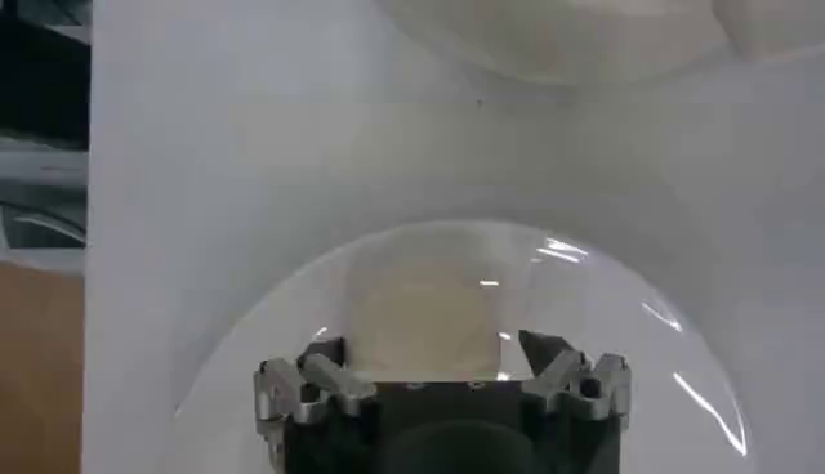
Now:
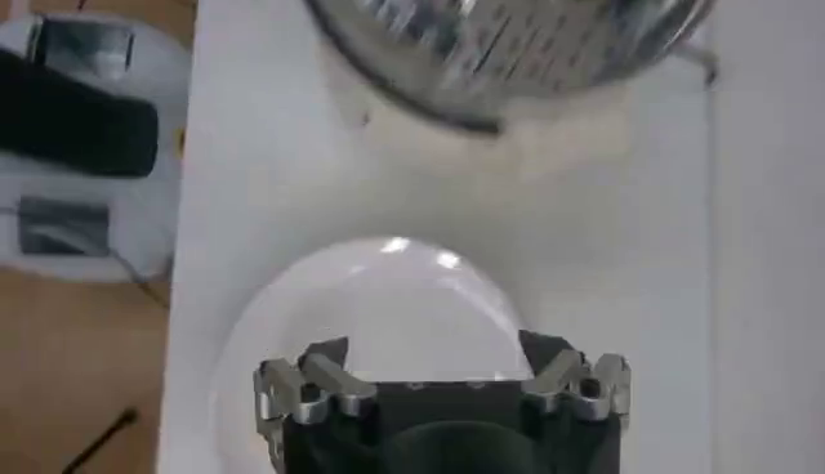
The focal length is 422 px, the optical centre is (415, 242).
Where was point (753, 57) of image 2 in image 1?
out of view
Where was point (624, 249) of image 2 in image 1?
out of view
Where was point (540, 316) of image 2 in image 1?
[773, 335]
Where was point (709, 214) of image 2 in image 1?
out of view
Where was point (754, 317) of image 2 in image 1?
out of view
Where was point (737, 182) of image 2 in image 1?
out of view
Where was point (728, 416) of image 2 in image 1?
out of view
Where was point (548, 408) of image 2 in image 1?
on the gripper
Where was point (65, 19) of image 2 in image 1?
out of view
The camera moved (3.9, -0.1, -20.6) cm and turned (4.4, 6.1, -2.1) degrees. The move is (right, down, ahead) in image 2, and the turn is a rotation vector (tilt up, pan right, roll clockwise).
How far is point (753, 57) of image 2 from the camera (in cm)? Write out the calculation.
Match in image 1: out of view, so can't triangulate
Estimated depth ≈ 45.4 cm
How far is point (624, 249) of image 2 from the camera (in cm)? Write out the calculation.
Match in image 1: out of view, so can't triangulate
Estimated depth ≈ 47.8 cm
